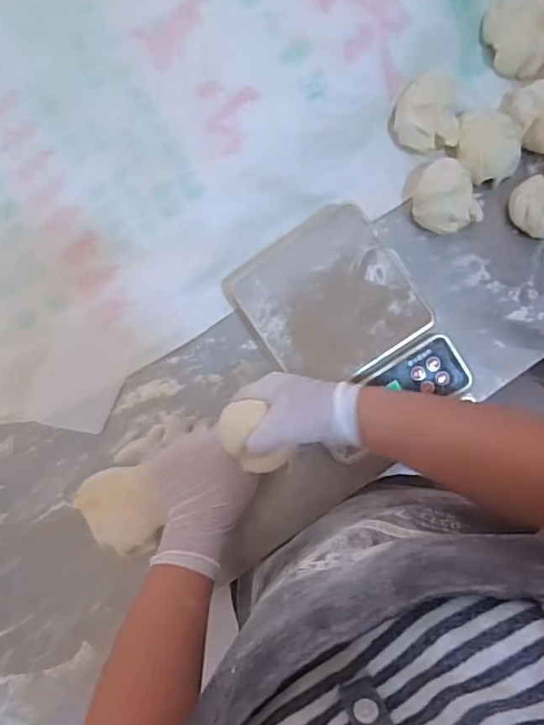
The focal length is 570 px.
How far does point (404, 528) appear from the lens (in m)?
0.397

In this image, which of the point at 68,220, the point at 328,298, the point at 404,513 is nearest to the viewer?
the point at 404,513

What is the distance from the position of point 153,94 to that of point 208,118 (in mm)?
63

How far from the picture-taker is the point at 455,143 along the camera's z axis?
585 millimetres

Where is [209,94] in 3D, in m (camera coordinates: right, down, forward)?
(-0.061, -0.248, 0.569)

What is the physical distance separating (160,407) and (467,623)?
434mm

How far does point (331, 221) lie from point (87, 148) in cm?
26.7

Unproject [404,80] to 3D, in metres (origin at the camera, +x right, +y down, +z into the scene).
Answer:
(0.126, -0.267, 0.594)

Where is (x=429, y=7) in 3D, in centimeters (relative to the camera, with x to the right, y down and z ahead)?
(14.5, -32.7, 58.4)

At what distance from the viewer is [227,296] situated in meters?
0.606

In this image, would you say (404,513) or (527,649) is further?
(404,513)

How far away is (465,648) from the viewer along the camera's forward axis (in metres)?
0.223

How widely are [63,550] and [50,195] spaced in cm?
38.4

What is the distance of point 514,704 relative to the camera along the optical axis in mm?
204

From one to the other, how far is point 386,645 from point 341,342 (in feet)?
1.112

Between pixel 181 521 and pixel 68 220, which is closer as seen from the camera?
pixel 181 521

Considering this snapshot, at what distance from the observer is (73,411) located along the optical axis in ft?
2.000

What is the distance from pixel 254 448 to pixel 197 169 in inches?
11.30

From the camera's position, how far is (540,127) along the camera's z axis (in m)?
0.578

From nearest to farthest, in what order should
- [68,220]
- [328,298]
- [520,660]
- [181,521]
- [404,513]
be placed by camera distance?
[520,660], [404,513], [181,521], [328,298], [68,220]

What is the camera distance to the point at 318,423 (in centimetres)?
45.7

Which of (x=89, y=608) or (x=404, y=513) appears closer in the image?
(x=404, y=513)

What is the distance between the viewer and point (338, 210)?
0.572 metres
